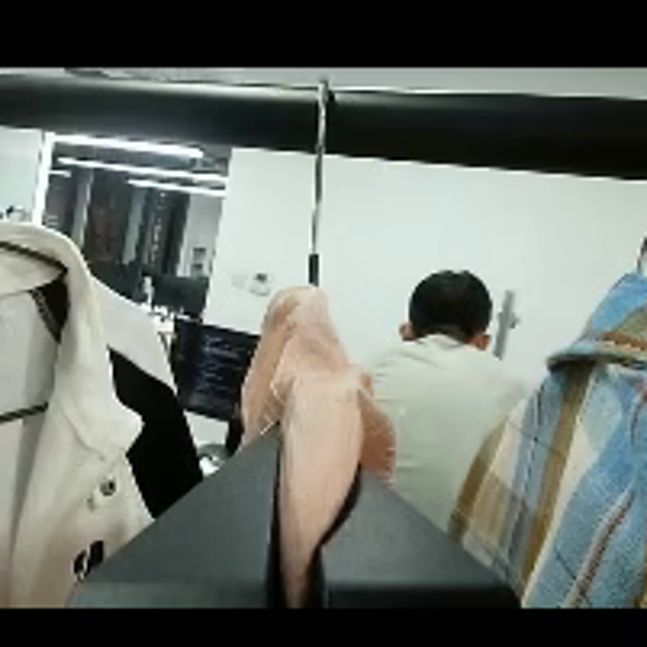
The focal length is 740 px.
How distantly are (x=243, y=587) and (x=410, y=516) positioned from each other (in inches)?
1.37

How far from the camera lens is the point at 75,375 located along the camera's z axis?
0.434 meters

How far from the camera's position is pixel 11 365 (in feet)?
1.375

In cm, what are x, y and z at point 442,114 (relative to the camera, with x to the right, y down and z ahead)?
(5.2, -9.2, 33.7)

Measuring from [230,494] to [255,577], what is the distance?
2.4 centimetres

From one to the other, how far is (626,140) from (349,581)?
265 millimetres

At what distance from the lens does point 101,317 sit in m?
0.457

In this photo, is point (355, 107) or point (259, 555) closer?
point (259, 555)

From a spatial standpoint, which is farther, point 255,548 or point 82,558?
point 82,558

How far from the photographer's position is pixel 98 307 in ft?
1.494

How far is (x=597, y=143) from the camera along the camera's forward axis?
31.6 cm

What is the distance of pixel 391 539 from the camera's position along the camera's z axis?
111 millimetres

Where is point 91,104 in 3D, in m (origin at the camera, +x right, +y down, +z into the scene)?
(-0.126, -0.119, 0.406)

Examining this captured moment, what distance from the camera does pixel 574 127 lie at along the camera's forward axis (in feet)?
1.043

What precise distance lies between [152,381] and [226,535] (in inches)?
16.98

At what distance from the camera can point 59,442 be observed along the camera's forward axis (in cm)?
42.1

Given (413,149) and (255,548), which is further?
(413,149)

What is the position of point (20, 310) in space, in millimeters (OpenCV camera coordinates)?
(-178, -8, 429)

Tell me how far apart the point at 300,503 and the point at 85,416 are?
345mm

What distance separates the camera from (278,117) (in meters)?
0.366

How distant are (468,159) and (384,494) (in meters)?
0.243
